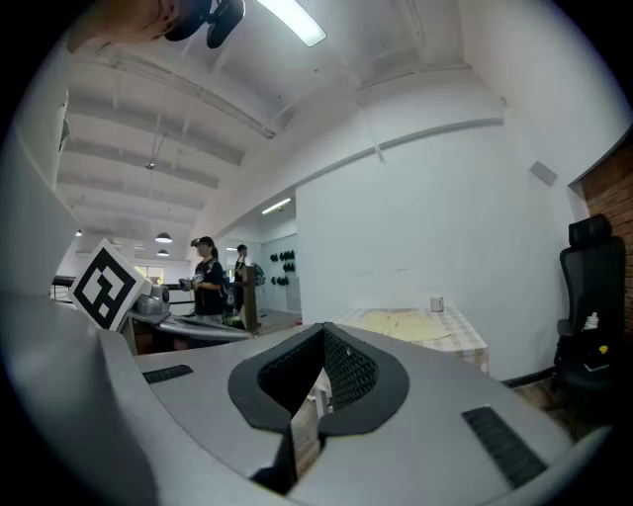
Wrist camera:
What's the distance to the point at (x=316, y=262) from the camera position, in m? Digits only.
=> 1.47
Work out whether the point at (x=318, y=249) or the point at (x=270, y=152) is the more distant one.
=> point at (x=270, y=152)
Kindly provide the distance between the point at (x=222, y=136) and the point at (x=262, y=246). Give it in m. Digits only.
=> 3.74
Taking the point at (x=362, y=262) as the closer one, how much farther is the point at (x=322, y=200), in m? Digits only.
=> 0.29
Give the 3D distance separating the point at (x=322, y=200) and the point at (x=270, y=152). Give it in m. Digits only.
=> 1.56
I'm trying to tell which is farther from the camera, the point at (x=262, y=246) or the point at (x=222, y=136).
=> point at (x=262, y=246)
